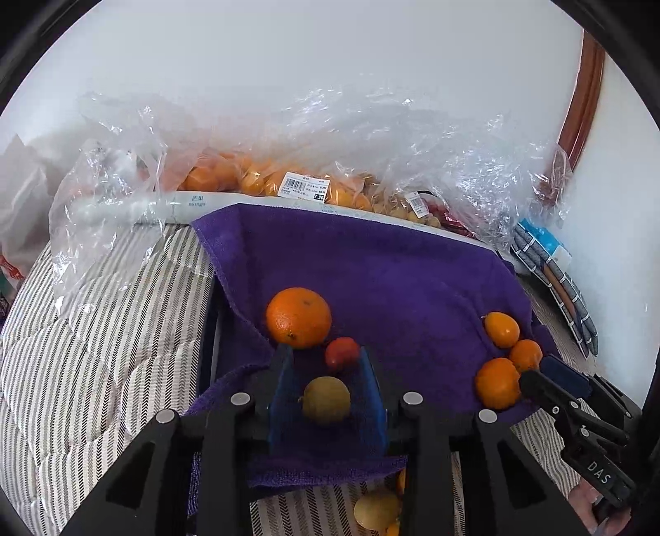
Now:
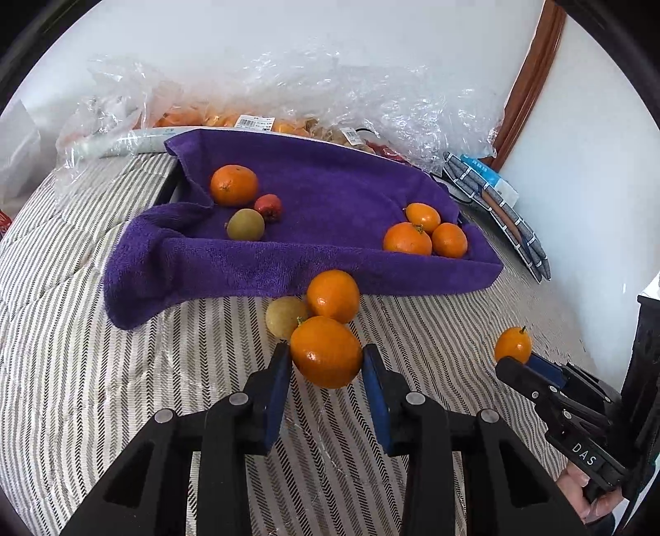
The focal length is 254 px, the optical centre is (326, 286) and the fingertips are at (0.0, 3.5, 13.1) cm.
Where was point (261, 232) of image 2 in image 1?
[346, 408]
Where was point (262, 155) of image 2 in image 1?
[322, 246]
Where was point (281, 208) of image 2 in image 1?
[359, 355]
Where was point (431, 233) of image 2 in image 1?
[510, 350]
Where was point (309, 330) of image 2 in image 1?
out of view
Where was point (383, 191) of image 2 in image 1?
[458, 293]
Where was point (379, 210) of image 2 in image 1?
[458, 326]
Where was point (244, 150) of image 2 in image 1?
[299, 239]
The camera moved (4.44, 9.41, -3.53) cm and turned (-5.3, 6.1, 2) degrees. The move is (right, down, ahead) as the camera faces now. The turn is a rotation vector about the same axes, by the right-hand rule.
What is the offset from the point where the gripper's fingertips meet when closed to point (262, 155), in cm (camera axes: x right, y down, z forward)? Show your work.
Same point in image 1: (322, 246)
Lens distortion: too large to triangulate
Estimated depth ≈ 26.0 cm
Right of the camera ≈ -7.4 cm
Down from the camera ≈ -15.1 cm
Offset = (right, down, depth) - fingertips = (-7.4, -15.1, 26.0) - (0.0, 3.5, 13.1) = (-7.4, -18.6, 12.9) cm
Would the fingertips close on that exact spot? no
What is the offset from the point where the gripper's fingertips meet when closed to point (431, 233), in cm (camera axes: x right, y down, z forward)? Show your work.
Same point in image 1: (510, 350)
Lens distortion: too large to triangulate
Estimated depth ≈ 25.3 cm
Right of the camera ≈ 11.3 cm
Down from the camera ≈ -5.7 cm
Offset = (right, down, depth) - fingertips = (11.3, -5.7, 25.3) - (0.0, 3.5, 13.1) = (11.3, -9.2, 12.2) cm
Would the fingertips close on that exact spot? no
